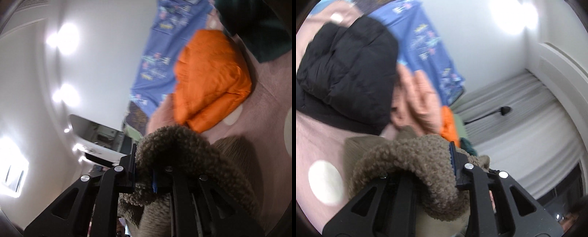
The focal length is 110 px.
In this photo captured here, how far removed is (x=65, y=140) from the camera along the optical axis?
2.769 meters

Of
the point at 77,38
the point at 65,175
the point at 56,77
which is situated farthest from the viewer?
the point at 65,175

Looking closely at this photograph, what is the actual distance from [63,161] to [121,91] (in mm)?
3385

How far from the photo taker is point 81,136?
11.232 feet

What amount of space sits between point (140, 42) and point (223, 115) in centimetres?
122.2

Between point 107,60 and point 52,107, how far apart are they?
1.652 m

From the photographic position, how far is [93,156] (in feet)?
12.749

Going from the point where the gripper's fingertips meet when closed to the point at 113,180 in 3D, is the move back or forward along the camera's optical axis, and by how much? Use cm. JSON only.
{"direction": "back", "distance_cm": 6.5}

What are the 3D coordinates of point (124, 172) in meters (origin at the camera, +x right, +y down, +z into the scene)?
(-0.015, 0.040, 0.076)

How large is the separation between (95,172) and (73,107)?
3.203 m

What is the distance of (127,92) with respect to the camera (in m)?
1.575

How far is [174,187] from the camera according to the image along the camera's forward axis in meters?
0.059

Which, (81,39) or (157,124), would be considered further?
(81,39)

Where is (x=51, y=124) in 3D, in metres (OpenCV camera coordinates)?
(-2.319, 0.134, 2.081)

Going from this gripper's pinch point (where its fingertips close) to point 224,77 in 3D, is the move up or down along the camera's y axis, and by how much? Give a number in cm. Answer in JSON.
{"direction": "up", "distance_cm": 11.4}

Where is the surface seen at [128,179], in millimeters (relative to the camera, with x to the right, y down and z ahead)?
(-11, 43, 71)

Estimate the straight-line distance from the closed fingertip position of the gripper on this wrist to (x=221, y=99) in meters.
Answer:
0.192

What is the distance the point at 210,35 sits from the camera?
0.748 ft

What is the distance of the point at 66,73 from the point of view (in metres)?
1.506

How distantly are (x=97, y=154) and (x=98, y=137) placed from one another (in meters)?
0.693

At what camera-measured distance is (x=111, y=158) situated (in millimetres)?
3624

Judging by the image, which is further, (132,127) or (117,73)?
(132,127)

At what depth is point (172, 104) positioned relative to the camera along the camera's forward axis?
425mm

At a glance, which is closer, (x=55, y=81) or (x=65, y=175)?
(x=55, y=81)

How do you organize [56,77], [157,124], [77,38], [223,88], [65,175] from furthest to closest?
[65,175], [56,77], [77,38], [157,124], [223,88]

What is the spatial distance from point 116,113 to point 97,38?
1.266m

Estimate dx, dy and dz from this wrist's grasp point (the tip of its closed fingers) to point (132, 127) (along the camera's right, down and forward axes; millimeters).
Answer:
(-203, 107, 1660)
